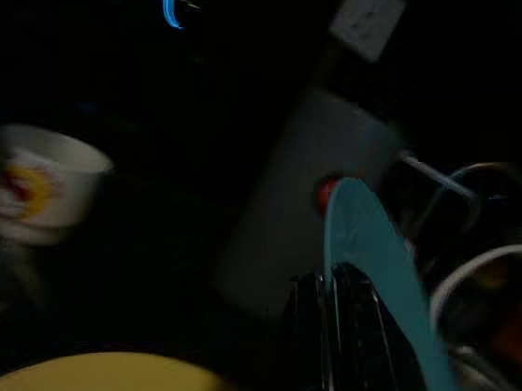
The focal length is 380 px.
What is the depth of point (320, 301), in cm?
9.0
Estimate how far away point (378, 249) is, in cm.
21.1
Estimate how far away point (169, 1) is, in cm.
38.1
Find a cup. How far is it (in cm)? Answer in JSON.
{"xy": [51, 176], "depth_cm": 29.7}
